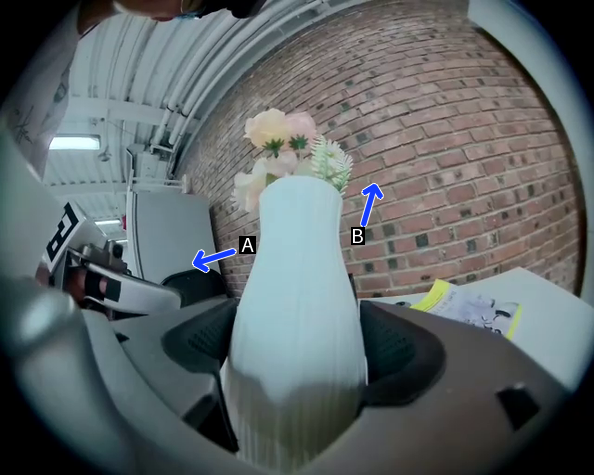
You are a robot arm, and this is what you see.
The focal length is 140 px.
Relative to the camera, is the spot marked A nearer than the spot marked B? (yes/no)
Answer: no
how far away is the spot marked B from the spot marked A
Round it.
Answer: Close to 102 cm.
